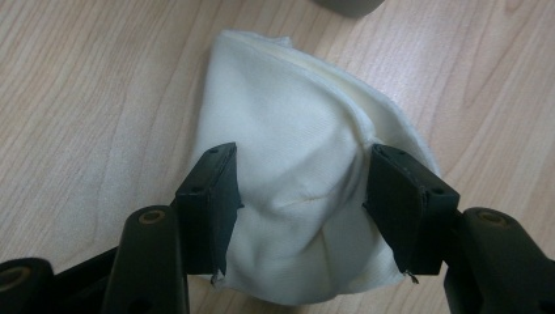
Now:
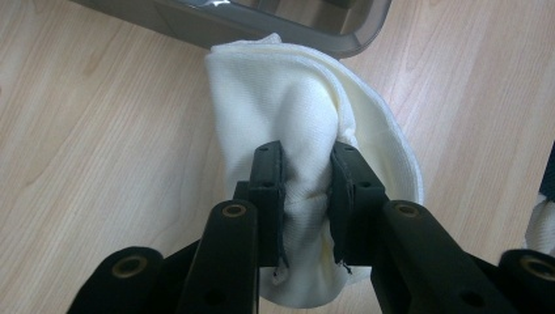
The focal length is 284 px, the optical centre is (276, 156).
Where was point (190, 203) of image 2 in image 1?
[116, 216]
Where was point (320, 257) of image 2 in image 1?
moved
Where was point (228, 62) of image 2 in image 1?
moved
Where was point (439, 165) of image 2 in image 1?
[540, 175]
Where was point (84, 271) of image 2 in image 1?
out of view
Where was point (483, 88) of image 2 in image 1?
out of view
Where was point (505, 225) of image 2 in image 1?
out of view
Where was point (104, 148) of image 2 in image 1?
out of view
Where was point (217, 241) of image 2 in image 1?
on the gripper
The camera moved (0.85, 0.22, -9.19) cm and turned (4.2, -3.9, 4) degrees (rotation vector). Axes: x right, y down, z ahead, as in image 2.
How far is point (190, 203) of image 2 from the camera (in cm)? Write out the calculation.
Same point in image 1: (116, 216)
Lens distortion: small
With the camera's turn undone = (116, 216) rotated by (-4.2, 3.9, -4) degrees = (143, 246)
Shift in x = 143 - 190 = -47 px
Pixels from centre = 143 - 276 = -133 px
Depth = (focal length * move right - pixels from centre * move ahead) / shift = (284 * 0.85 - (-133) * (-9.19)) / (-47) = (241.4 - 1222.27) / (-47) = -980.87 / (-47) = 20.9 cm
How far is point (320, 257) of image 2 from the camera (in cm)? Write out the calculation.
Same point in image 1: it moved, so can't triangulate
Depth ~ 10.2 cm
